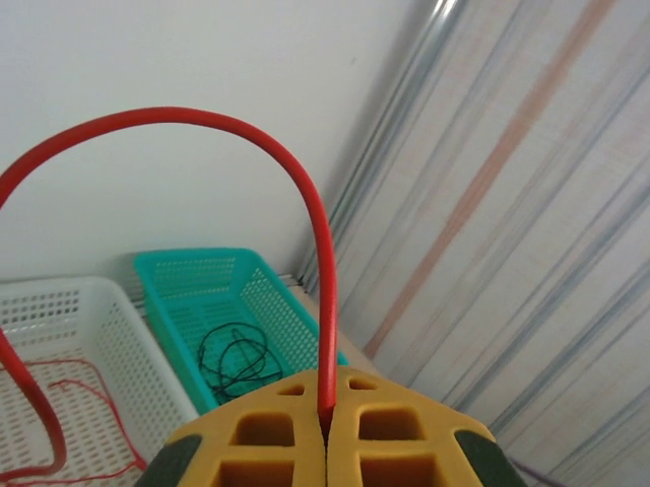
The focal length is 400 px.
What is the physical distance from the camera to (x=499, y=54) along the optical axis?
726 millimetres

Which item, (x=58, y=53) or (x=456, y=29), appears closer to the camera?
(x=58, y=53)

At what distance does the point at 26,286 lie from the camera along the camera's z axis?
531 mm

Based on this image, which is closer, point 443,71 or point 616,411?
point 616,411

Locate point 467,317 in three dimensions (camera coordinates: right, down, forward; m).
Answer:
(0.296, 0.154, 0.797)

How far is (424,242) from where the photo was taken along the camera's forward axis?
2.789ft

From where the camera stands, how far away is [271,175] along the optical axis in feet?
2.736

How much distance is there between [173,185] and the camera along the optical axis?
0.689m

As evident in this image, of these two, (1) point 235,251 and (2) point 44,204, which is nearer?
(2) point 44,204

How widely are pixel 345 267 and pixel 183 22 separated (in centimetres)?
63.1

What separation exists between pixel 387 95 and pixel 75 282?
692mm

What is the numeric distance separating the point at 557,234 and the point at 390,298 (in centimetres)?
36.8

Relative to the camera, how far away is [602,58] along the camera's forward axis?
62.9 cm

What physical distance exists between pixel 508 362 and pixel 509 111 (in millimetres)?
473

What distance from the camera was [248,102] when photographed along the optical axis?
69.3cm

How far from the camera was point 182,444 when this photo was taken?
61 mm

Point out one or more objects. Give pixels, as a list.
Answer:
- red cable [305, 183]

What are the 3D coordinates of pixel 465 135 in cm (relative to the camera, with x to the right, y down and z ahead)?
(28.5, -20.8, 77.7)
